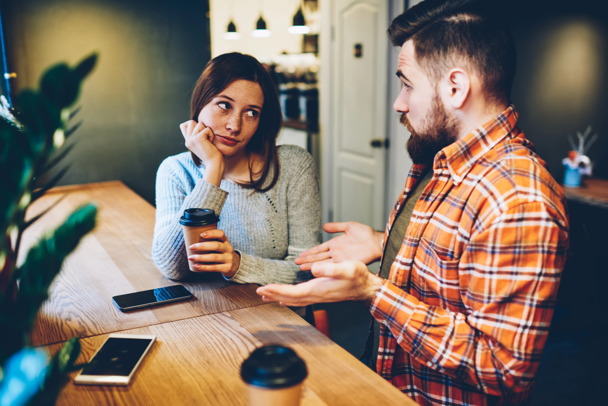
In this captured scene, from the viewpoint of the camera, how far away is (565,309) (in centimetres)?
305

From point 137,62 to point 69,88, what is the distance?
2356 mm

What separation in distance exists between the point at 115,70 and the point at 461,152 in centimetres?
220

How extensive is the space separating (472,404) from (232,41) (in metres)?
7.24

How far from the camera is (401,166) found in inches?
130

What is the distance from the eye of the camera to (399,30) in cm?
117

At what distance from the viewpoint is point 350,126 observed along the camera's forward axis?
12.3 feet

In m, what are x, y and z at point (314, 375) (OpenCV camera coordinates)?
(0.02, 0.33, 0.86)

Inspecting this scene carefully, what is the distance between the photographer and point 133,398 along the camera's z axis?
0.79 meters

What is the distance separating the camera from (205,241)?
45.5 inches

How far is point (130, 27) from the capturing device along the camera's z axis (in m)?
2.56

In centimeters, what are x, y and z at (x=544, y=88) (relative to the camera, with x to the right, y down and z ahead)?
(196, -93, 367)

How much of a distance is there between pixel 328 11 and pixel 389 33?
9.11ft

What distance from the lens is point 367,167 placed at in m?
3.61

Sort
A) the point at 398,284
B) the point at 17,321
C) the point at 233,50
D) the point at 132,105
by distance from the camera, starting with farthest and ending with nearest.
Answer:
the point at 132,105, the point at 233,50, the point at 398,284, the point at 17,321

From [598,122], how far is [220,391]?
4.09 metres

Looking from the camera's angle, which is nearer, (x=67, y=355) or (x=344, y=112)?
(x=67, y=355)

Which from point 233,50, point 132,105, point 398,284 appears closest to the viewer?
point 398,284

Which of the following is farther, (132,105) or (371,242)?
(132,105)

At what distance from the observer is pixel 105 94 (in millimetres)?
2578

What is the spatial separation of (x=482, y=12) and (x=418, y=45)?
154 mm

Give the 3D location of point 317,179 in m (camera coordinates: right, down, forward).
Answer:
(0.05, -0.09, 1.68)
